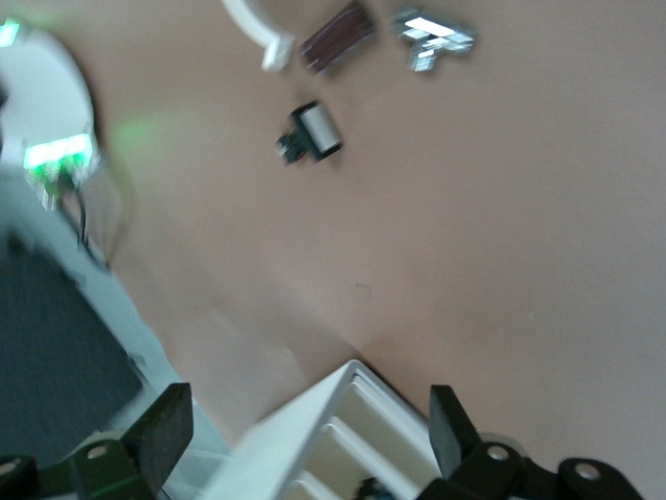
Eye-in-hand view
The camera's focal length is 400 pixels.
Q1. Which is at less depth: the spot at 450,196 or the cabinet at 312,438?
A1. spot at 450,196

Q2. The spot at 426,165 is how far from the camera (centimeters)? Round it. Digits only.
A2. 36

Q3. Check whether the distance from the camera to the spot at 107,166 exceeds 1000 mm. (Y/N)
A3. N

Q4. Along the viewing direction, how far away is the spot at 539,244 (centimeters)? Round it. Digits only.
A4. 34

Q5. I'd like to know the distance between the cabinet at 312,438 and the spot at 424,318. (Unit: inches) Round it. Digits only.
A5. 7

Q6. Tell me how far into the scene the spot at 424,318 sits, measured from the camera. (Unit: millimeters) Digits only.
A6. 441

